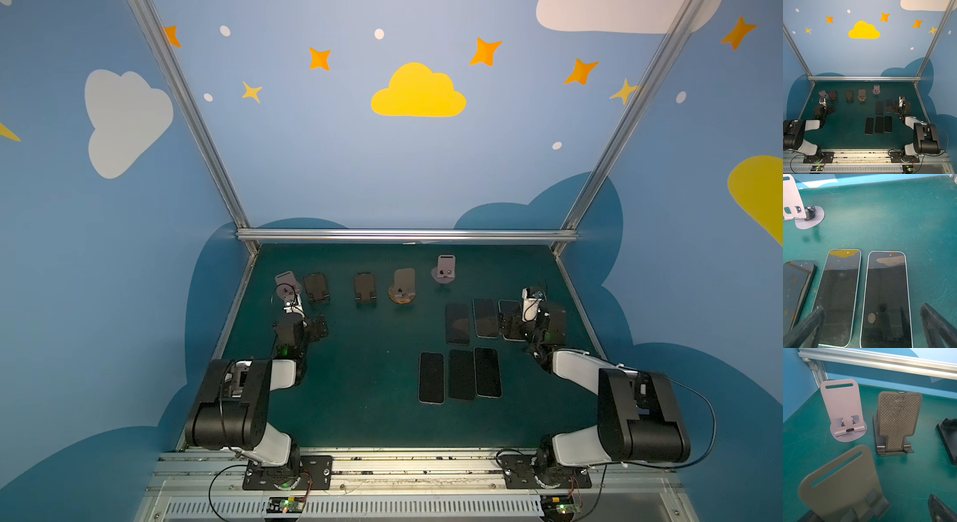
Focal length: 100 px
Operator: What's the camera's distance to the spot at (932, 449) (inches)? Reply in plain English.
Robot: The spot at (932, 449) has a depth from the camera of 7.9 in.
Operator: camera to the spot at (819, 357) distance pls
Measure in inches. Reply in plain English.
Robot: The spot at (819, 357) is at a depth of 12.7 in.
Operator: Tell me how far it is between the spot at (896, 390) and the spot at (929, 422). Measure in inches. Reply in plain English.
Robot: The actual distance between the spot at (896, 390) and the spot at (929, 422) is close to 6.7 in.
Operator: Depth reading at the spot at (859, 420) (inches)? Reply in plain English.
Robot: The scene depth at the spot at (859, 420) is 7.7 in.
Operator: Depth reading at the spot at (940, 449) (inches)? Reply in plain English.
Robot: The depth of the spot at (940, 449) is 7.9 in.
